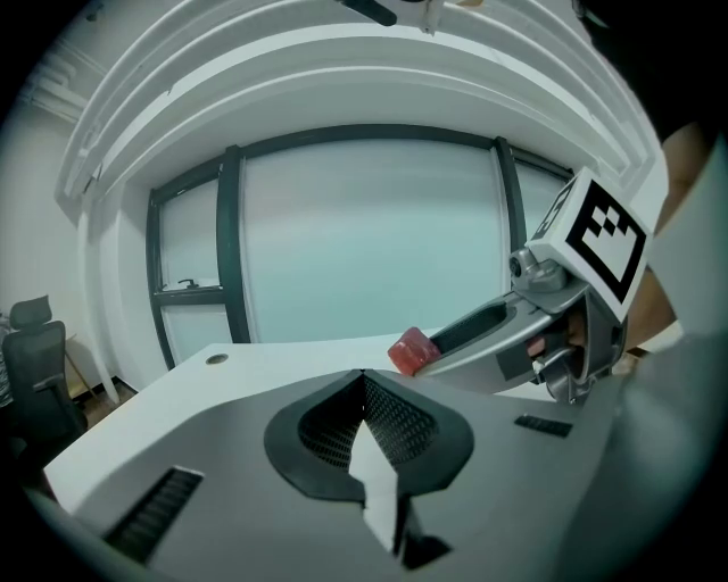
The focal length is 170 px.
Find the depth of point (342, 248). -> 86.3 cm
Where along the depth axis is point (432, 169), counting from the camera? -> 80.5 cm
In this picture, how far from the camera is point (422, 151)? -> 78.9 cm
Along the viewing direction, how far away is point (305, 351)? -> 45.7 cm
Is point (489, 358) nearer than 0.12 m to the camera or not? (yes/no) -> yes
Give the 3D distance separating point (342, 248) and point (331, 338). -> 49.4 cm
